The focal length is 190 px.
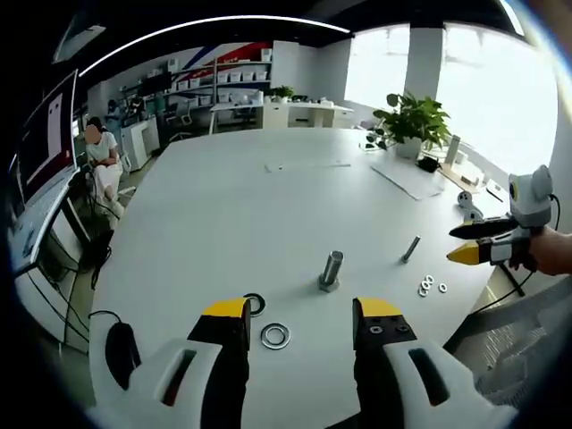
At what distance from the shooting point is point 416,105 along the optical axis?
2.241ft

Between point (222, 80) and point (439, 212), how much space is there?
541.5 cm

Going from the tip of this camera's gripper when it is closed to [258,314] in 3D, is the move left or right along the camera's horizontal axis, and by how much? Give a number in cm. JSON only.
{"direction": "left", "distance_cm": 5.1}

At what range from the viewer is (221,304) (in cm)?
9.3

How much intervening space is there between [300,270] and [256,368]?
0.164 m

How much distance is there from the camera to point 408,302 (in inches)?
9.50

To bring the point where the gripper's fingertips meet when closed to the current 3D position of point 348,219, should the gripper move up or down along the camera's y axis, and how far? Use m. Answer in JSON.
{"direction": "up", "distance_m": 0.045}

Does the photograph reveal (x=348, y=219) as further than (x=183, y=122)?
No

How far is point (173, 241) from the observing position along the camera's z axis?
0.306 m

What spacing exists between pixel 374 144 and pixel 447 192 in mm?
386

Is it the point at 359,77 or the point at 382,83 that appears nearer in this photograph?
the point at 382,83

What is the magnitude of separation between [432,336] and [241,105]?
3.176 metres

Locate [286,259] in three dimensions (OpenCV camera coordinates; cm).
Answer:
(-2.0, 7.0, 30.4)

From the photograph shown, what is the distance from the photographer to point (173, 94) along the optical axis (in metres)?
3.469

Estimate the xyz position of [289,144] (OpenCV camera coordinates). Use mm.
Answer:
(-43, -319, 786)

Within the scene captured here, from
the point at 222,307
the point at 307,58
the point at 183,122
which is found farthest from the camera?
the point at 307,58

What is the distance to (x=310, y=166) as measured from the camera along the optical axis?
1.975 feet

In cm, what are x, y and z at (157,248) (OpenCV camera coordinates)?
(-27.4, 6.0, 28.8)

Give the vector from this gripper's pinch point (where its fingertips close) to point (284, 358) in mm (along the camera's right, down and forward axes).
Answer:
(-14, 119, 55)

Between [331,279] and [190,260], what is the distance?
0.232m

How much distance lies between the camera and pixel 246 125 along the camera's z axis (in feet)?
12.266

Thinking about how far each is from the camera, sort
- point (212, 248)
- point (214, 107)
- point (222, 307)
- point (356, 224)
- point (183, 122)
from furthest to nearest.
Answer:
1. point (183, 122)
2. point (214, 107)
3. point (356, 224)
4. point (212, 248)
5. point (222, 307)

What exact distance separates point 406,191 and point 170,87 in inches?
164.29

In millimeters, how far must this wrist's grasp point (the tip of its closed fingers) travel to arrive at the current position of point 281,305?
136

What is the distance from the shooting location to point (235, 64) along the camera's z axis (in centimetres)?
359.8

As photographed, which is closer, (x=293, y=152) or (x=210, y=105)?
(x=293, y=152)

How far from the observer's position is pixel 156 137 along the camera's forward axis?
2699mm
